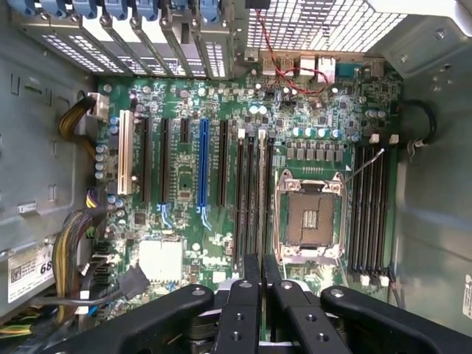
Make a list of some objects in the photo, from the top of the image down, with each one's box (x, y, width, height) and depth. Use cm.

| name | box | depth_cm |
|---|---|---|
| red wire | [256, 10, 73, 85] | 21.3 |
| green motherboard | [96, 64, 306, 244] | 30.7 |
| multicolored cable bundle | [58, 97, 38, 62] | 23.7 |
| multicolored cable bundle | [86, 189, 13, 20] | 27.2 |
| multicolored cable bundle | [52, 202, 53, 121] | 23.0 |
| black cable connector | [117, 265, 33, 35] | 25.5 |
| multicolored cable bundle | [0, 308, 40, 31] | 25.0 |

